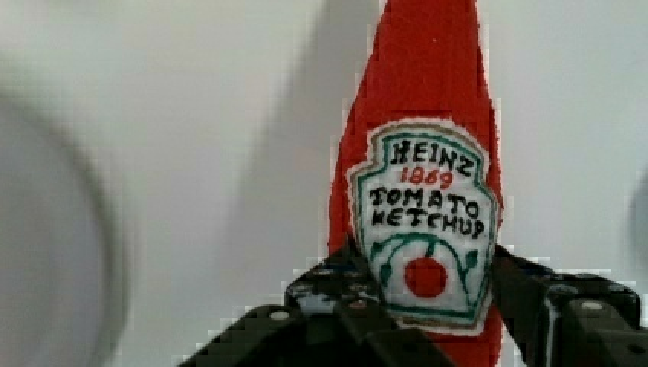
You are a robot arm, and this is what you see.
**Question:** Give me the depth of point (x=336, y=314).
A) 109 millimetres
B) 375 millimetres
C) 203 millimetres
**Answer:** A

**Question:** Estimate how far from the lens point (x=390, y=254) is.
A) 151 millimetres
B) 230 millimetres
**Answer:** A

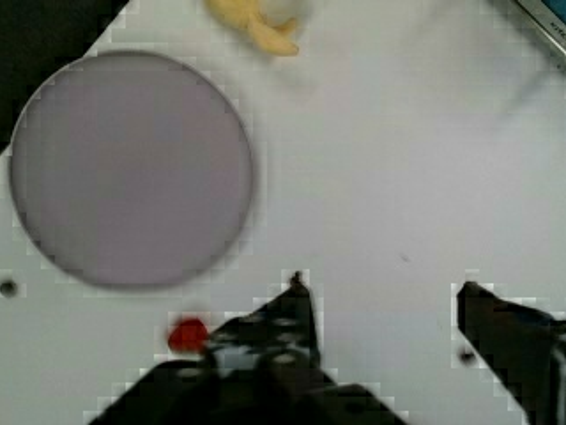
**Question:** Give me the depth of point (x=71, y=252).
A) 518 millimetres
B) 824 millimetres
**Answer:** A

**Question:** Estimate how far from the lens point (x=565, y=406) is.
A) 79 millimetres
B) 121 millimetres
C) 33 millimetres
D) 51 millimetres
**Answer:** B

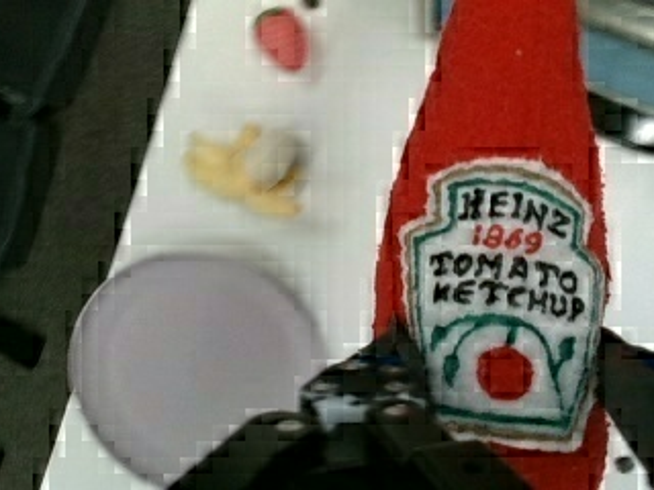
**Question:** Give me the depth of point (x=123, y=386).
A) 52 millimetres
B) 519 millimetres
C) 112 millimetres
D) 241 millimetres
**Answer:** B

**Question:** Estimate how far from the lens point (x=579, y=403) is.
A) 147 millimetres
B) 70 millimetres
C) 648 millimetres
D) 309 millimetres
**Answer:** A

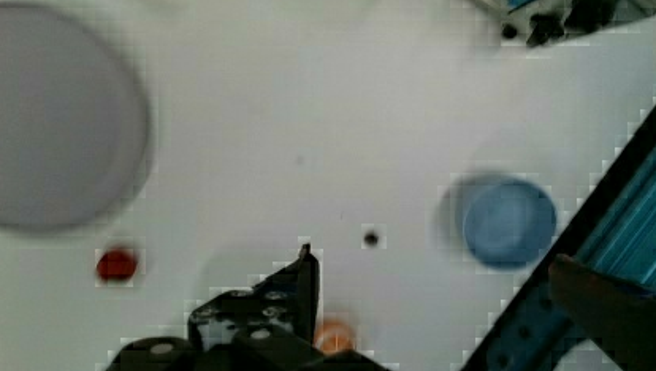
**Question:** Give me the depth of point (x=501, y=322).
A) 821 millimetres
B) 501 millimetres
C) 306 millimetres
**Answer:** B

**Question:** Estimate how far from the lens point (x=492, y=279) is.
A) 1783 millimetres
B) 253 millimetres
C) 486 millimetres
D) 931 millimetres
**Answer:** C

